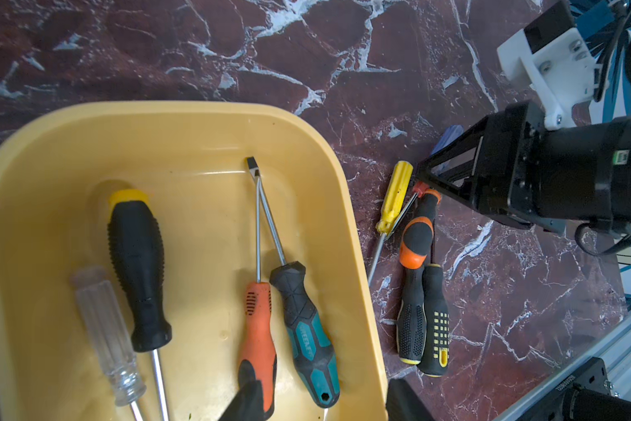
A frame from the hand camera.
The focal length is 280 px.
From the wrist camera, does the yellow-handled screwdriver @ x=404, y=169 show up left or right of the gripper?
Right
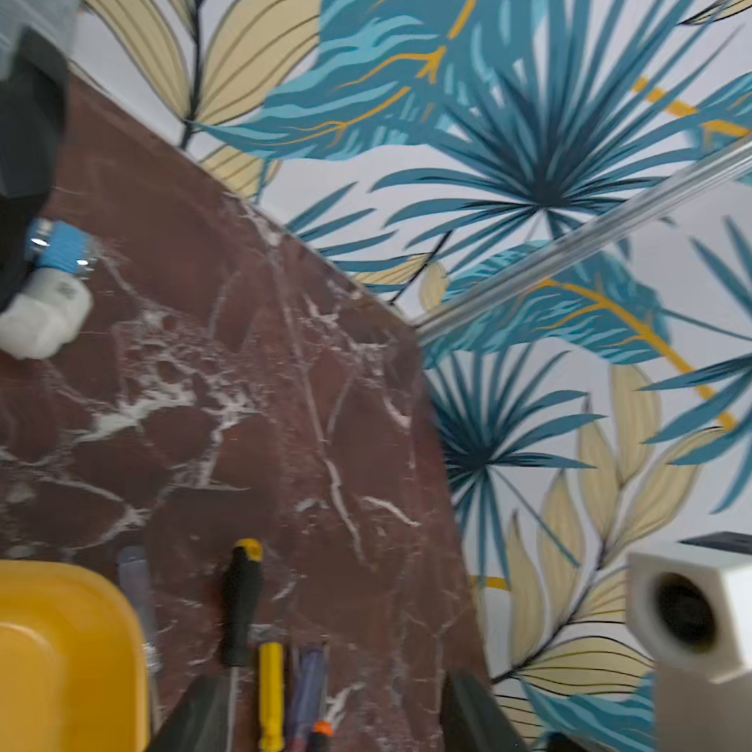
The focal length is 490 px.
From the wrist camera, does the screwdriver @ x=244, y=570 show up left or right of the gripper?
Left
